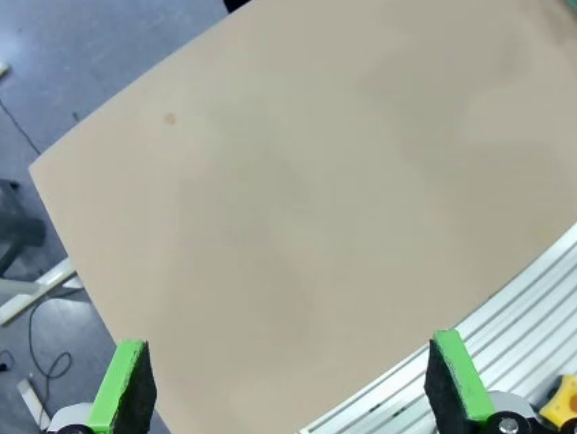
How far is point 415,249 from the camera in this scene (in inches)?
26.41

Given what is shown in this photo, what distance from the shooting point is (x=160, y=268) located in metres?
0.71

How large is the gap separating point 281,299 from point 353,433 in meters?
0.28

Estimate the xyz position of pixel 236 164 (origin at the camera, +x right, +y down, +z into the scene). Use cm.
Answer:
(-7.7, -7.8, 72.9)

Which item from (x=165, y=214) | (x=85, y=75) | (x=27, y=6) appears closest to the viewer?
(x=165, y=214)

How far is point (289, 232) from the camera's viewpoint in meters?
0.70

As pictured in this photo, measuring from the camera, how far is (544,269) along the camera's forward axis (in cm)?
77.2

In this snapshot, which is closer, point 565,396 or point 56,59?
point 565,396

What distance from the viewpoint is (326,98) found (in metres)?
0.73

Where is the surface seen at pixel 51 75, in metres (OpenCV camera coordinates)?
(-1.003, -0.594, 1.871)

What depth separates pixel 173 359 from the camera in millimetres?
685

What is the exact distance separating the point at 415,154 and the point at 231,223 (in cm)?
28.4

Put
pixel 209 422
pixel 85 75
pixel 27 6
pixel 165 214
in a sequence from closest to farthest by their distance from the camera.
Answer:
1. pixel 209 422
2. pixel 165 214
3. pixel 85 75
4. pixel 27 6

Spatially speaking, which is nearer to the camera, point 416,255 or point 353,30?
point 416,255

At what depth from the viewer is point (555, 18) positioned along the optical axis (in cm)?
70.8

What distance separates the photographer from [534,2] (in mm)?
718

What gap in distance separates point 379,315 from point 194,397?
288 mm

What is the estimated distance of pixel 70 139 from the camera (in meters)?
0.78

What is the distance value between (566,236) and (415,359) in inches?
13.52

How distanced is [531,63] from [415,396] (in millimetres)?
573

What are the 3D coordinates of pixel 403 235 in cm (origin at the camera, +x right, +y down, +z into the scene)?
(15.9, 2.6, 67.7)

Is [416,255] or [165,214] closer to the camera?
[416,255]

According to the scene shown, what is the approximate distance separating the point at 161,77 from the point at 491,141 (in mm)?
530
